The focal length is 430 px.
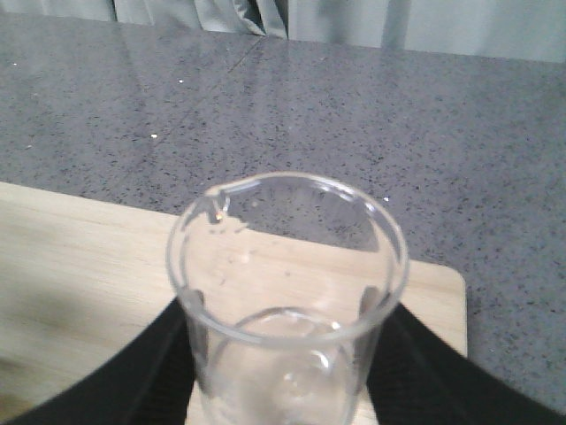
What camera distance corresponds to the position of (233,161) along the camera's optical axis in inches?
12.16

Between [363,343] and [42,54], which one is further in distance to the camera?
[42,54]

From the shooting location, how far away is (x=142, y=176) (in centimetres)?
29.7

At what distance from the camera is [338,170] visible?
0.298 metres

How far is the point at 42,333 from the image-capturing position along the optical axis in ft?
0.597

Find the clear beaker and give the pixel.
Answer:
(288, 292)

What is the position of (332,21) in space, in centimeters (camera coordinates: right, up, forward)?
(5.0, 19.9, 47.8)

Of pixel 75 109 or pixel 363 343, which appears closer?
pixel 363 343

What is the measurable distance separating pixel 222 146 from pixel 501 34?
0.310 m

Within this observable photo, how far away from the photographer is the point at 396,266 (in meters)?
0.160

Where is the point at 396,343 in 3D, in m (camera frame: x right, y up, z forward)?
(0.022, -0.028, 0.089)

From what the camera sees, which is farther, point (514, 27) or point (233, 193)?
point (514, 27)

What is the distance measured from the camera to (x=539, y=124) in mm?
342

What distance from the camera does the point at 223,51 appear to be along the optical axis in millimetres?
469

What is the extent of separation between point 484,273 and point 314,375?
0.155 meters

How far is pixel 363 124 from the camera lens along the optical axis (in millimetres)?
347

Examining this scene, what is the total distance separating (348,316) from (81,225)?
166mm
